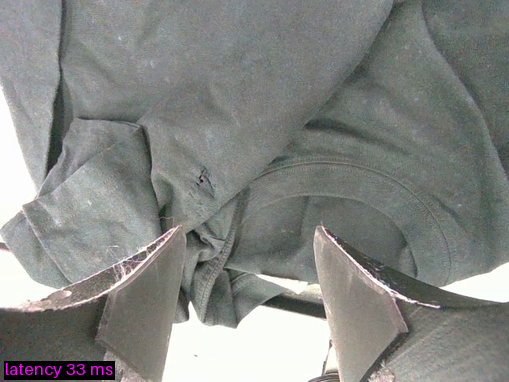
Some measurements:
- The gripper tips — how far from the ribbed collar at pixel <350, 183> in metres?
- about 0.092 metres
